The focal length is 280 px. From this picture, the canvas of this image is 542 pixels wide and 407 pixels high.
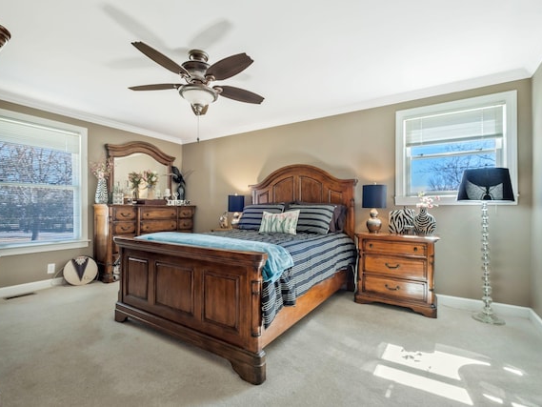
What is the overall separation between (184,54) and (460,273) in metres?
3.76

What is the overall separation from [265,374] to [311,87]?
2.98m

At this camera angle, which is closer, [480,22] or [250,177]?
[480,22]

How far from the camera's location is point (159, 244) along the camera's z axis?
7.66 ft

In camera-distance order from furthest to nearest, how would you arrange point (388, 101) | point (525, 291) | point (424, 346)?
1. point (388, 101)
2. point (525, 291)
3. point (424, 346)

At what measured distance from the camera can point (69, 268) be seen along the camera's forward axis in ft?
12.9

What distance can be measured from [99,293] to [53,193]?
5.45ft

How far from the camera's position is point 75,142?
421 cm

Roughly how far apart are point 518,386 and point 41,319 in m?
3.96

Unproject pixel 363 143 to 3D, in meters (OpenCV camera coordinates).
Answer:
(1.27, -0.83, 3.89)

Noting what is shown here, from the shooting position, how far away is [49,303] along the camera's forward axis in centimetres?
317

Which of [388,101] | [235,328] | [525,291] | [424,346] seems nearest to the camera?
[235,328]

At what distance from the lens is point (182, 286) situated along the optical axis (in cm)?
225

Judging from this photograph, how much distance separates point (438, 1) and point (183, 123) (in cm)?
383

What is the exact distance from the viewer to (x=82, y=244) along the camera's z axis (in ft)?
13.9

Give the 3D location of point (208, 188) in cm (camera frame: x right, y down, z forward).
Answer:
(-126, -30, 550)

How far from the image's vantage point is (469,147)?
3.29 meters

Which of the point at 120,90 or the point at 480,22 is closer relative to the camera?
the point at 480,22

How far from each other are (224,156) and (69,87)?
8.47ft

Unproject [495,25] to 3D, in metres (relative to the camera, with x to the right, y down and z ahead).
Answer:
(1.76, -1.40, 2.25)

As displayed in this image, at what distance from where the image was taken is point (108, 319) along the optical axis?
2.73m

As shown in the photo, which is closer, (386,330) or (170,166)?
(386,330)

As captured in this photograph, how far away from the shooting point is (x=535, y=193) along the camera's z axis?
111 inches
